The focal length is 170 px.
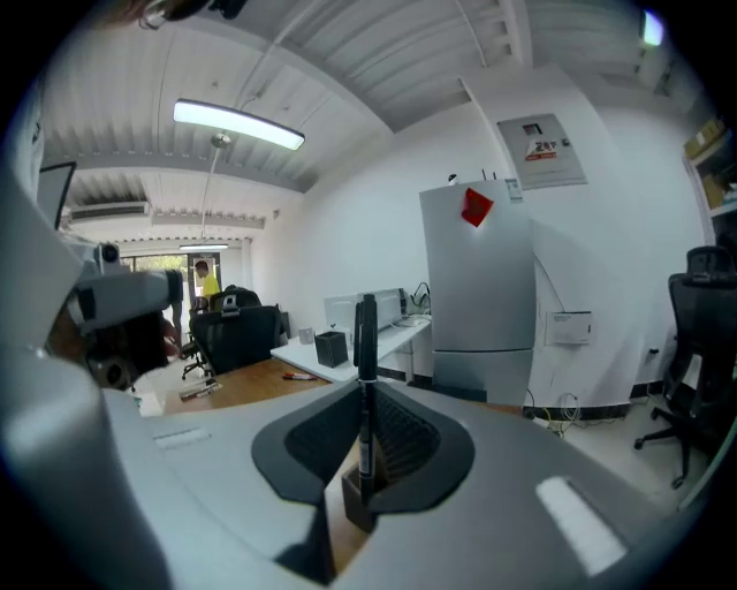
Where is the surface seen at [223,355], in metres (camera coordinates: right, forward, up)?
(-0.810, 0.761, -0.337)

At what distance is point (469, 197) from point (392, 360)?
5.224 feet

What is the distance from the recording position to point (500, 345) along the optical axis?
0.711 meters

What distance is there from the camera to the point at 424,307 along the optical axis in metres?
1.401

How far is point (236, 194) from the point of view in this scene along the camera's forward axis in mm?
2304

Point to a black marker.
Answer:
(367, 346)

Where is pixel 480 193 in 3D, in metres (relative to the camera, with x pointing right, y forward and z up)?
(0.528, 0.689, 0.489)

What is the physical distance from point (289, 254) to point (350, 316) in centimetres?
255.0

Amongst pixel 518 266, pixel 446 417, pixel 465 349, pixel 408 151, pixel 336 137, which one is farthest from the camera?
pixel 336 137

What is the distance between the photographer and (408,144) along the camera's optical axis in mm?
1453

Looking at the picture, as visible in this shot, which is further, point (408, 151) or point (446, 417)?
point (408, 151)

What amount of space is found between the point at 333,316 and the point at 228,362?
0.672 meters

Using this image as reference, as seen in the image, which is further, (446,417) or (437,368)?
(437,368)

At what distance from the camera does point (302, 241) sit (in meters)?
2.660

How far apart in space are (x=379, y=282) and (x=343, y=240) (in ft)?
2.444

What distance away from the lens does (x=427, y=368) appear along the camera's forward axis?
1531 millimetres

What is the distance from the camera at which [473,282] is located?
75.1 cm

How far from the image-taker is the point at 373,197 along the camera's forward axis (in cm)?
177.3

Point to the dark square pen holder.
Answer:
[354, 502]
